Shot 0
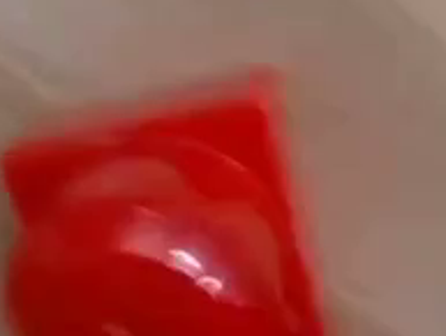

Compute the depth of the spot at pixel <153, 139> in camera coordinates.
9.1 centimeters
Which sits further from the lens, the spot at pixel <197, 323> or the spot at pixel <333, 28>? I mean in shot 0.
The spot at pixel <333, 28>
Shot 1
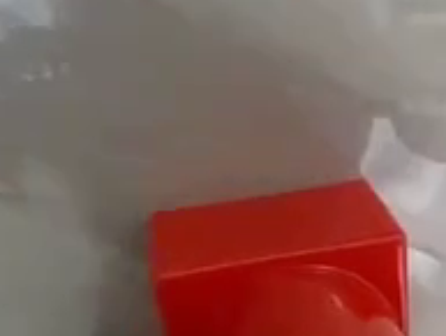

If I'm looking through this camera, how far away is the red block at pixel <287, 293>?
8.9 centimeters
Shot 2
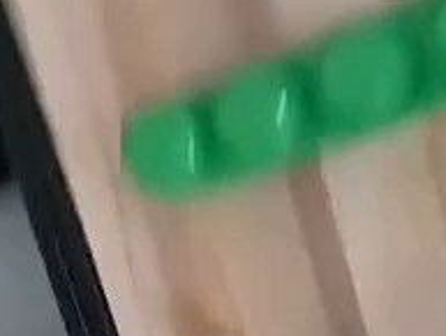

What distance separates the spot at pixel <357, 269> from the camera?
24.0 centimeters
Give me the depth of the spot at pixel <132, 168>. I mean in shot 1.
10.4 centimeters
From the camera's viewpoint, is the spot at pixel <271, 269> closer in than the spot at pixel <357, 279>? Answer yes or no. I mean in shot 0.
Yes
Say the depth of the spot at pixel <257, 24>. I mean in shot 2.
24.5 centimeters
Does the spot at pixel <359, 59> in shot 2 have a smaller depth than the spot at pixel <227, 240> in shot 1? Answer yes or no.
No
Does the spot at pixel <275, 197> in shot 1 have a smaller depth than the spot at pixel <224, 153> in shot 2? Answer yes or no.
Yes
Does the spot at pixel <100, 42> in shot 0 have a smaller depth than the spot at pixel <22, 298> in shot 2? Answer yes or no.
Yes
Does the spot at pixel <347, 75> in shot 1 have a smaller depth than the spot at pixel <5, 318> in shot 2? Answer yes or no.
Yes
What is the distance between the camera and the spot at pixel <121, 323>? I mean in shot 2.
28.3 centimeters
